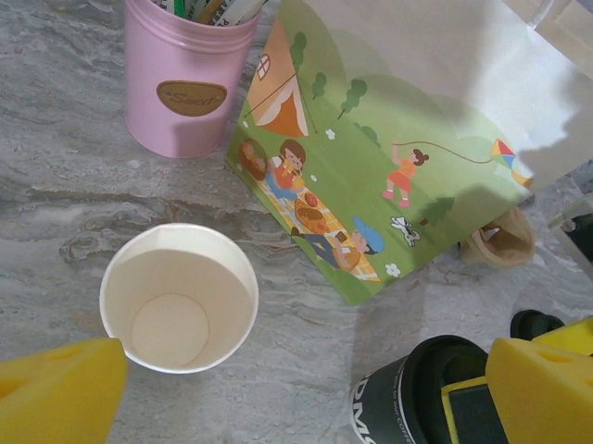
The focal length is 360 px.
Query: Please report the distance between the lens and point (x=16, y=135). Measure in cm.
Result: Along the camera's viewing axis, point (x=16, y=135) is 32.7 centimetres out.
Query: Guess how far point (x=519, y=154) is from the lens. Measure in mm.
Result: Point (x=519, y=154) appears at a camera distance of 195 millimetres.
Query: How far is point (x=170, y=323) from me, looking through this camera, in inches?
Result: The distance from the camera to point (x=170, y=323) is 11.6 inches.
